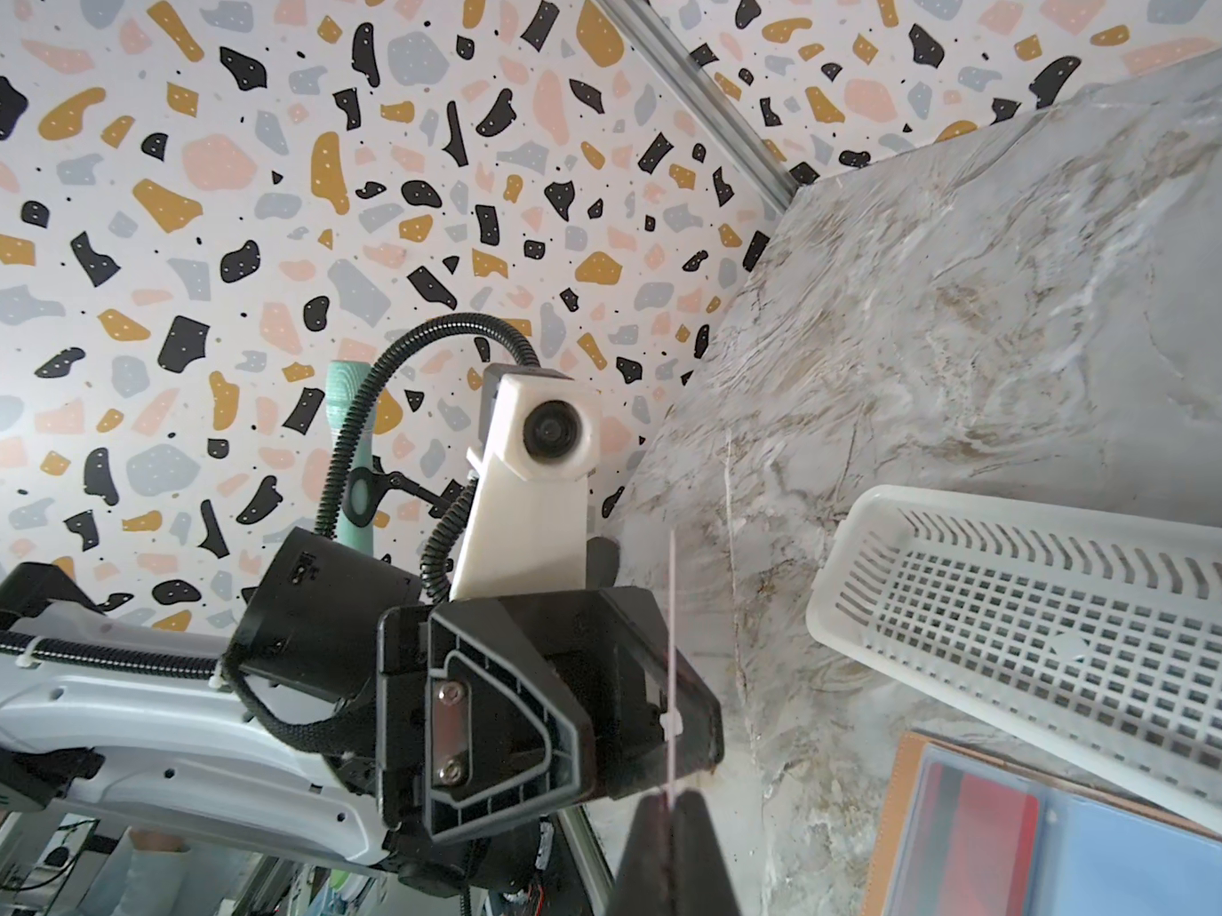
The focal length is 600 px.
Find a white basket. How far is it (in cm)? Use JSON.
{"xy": [1072, 624], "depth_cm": 31.2}
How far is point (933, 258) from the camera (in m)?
0.533
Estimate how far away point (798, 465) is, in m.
0.537
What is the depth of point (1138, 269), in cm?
37.6
